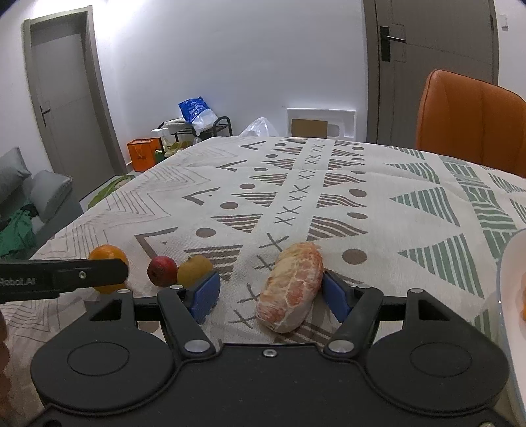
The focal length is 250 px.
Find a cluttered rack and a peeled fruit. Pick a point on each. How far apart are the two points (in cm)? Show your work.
Cluttered rack: pixel (193, 126), depth ≈ 165.0 cm
Peeled fruit: pixel (291, 285), depth ≈ 13.2 cm
Gap in the image plane ≈ 90.2 cm
Depth gap = 165.0 - 13.2 = 151.8 cm
Total distance = √(gap in the image plane² + depth gap²) = √(90.2² + 151.8²) = 176.6 cm
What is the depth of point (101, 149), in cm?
213.5
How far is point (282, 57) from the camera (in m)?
1.348
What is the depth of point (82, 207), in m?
1.848
